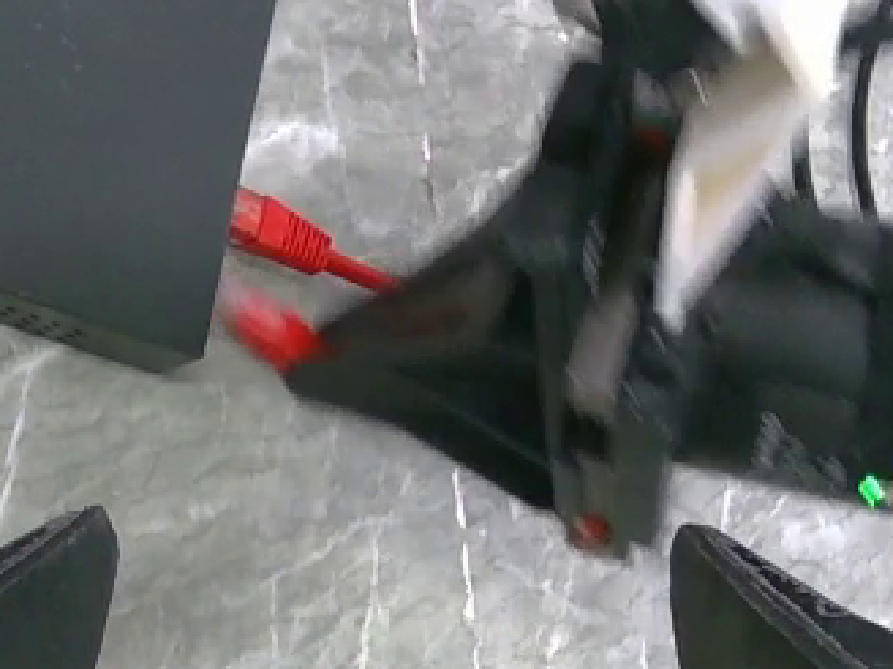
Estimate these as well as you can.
Distance between end-effector fingertips and the small red connector at x=265, y=229? No need to be exact. Tell me briefly.
approx 14 cm
